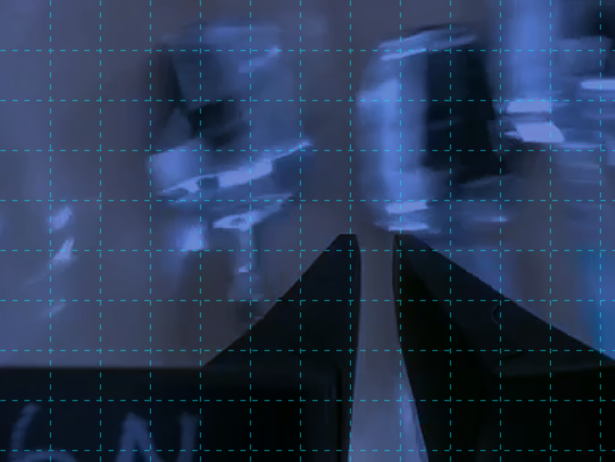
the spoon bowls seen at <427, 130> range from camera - 5.2 inches
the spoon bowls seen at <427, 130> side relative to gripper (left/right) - right
